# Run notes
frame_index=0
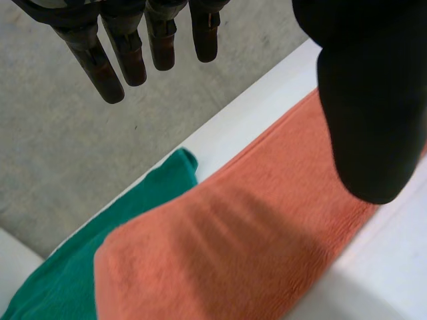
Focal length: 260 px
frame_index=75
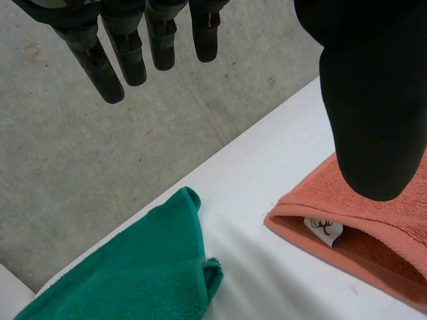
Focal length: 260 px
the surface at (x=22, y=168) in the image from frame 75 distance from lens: 50.3 cm.
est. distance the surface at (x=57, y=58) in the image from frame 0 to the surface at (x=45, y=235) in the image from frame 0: 37.1 cm.
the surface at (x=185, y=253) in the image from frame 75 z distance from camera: 33.7 cm.
